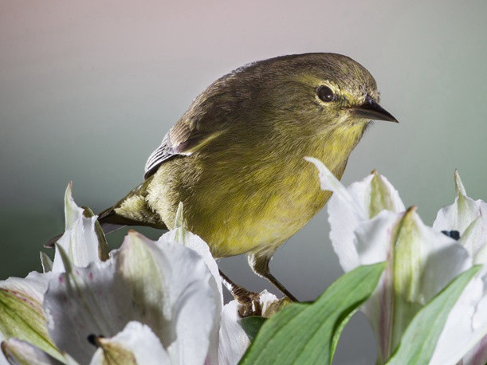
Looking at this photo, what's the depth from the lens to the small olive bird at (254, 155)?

275mm.

